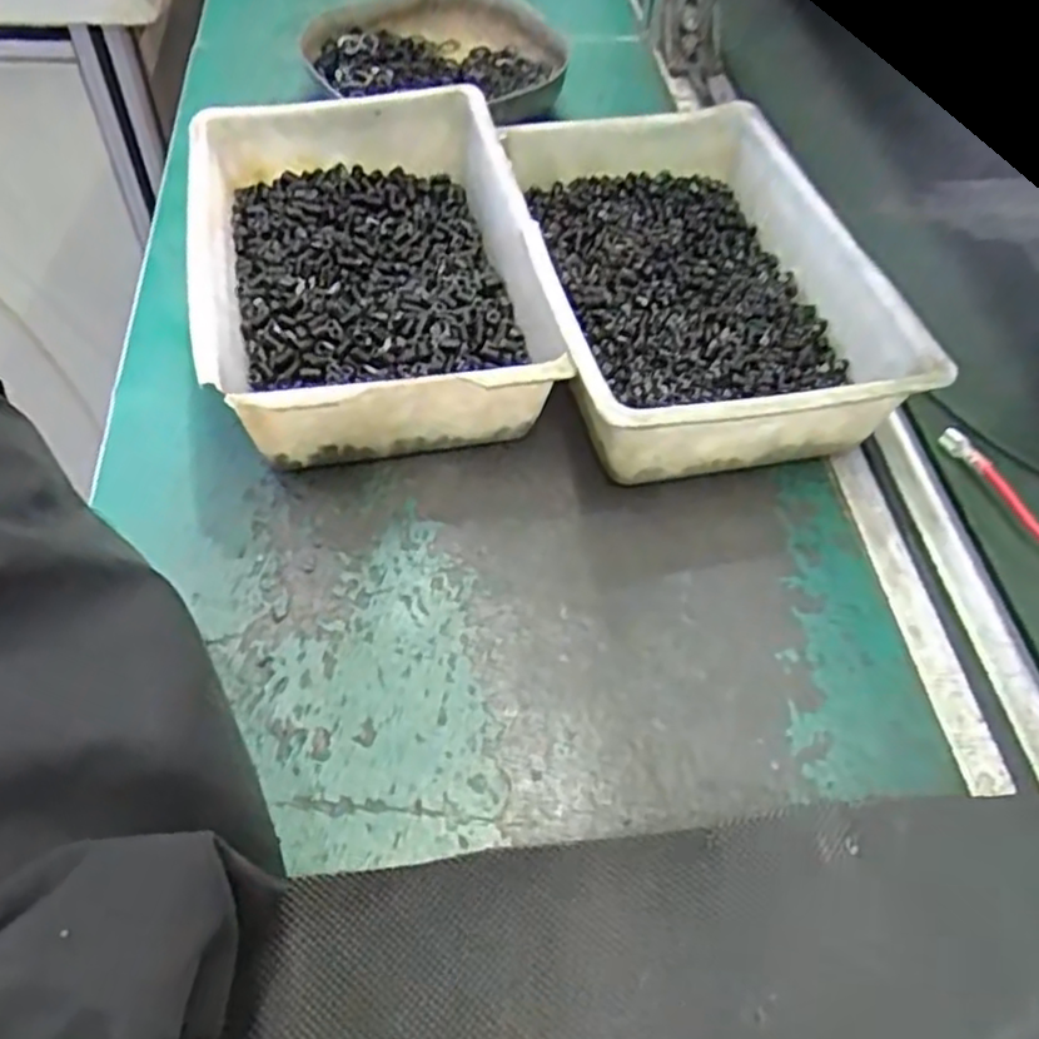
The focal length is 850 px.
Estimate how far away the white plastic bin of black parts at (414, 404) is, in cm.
37.4
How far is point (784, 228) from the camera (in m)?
0.34
